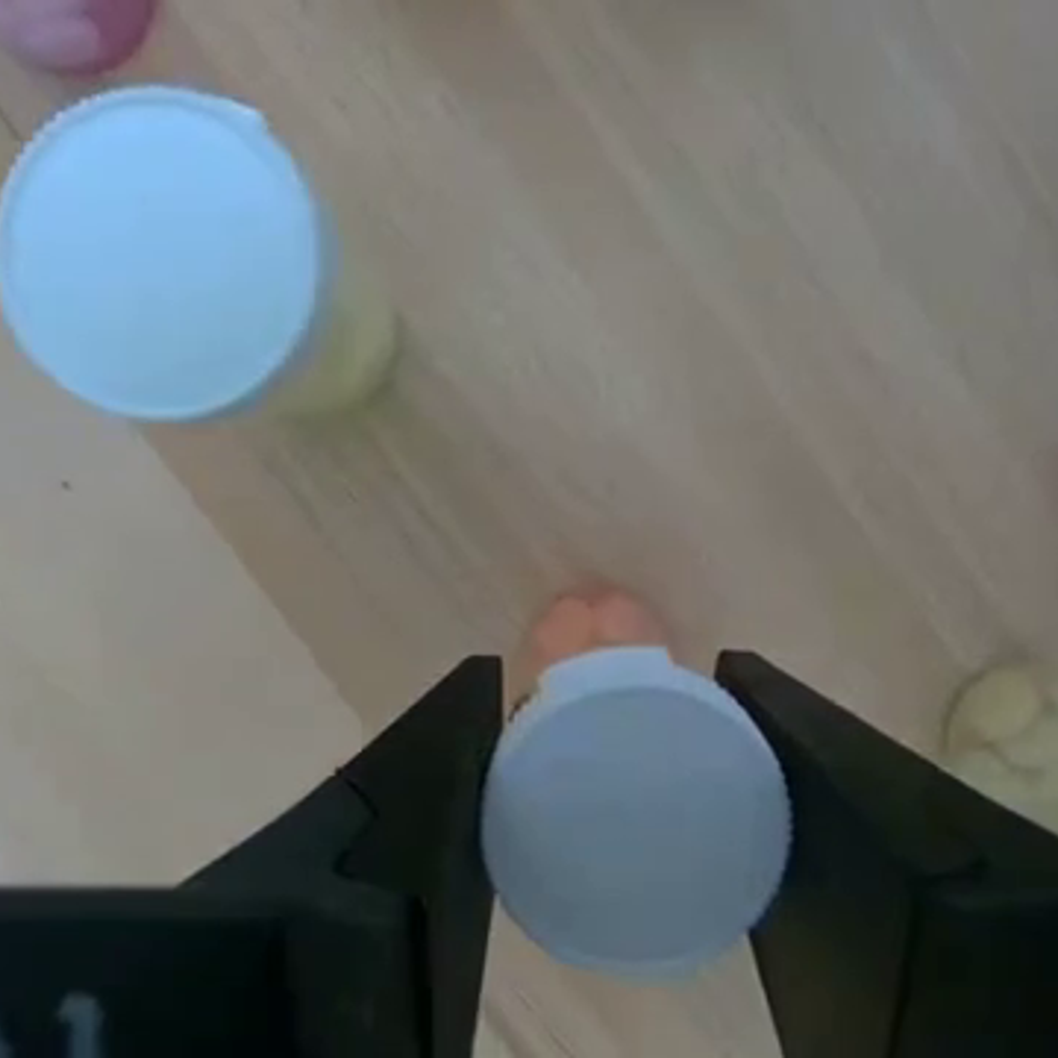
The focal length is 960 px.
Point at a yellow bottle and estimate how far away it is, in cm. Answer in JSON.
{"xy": [166, 251], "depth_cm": 7.6}
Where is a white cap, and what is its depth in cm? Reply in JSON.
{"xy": [636, 809], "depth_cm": 8.0}
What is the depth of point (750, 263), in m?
0.136
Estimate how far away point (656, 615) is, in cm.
14.2
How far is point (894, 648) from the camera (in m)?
0.142
